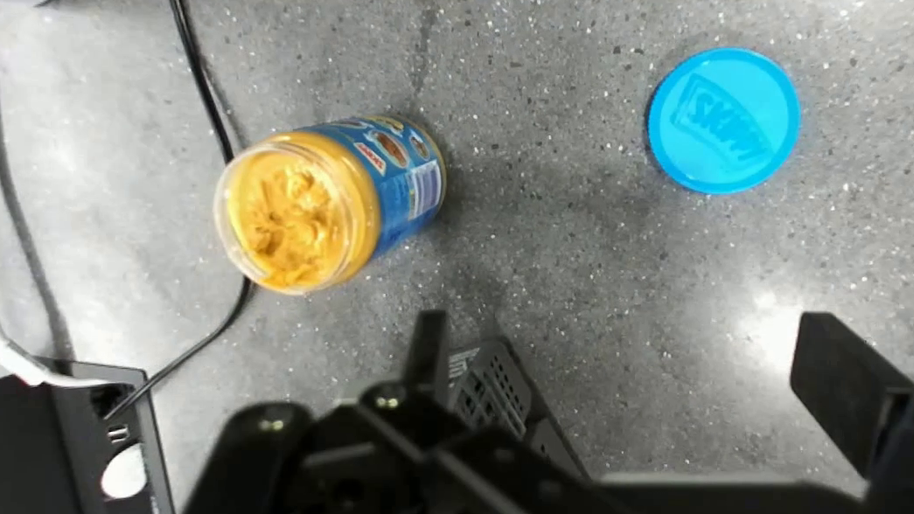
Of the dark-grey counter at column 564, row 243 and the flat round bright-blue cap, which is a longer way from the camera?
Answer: The dark-grey counter.
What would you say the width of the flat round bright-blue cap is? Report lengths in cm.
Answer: 7.3 cm.
